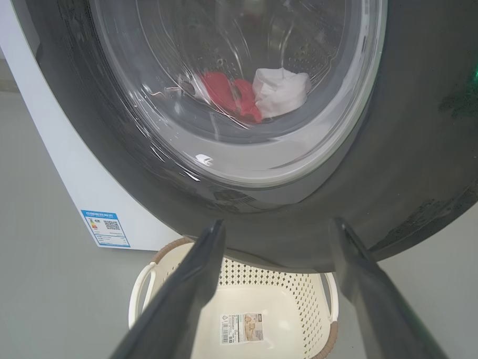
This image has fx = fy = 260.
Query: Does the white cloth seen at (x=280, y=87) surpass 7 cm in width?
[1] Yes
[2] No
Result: [1] Yes
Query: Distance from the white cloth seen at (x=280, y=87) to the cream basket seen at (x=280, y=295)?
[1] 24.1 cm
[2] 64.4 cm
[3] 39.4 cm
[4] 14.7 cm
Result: [3] 39.4 cm
